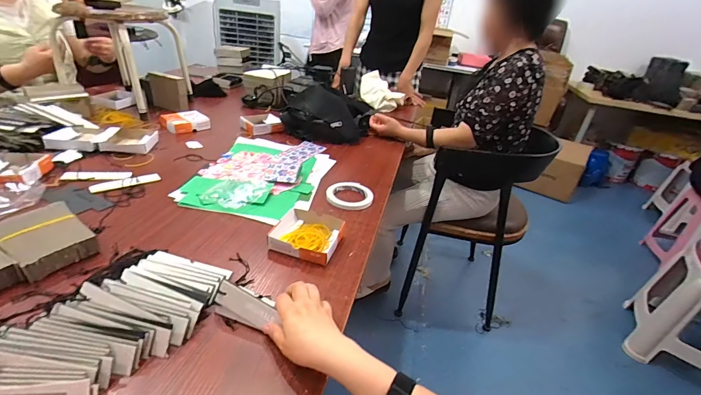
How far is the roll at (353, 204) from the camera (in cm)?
77.3
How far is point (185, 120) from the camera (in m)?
1.03
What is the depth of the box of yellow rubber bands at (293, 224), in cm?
61.8
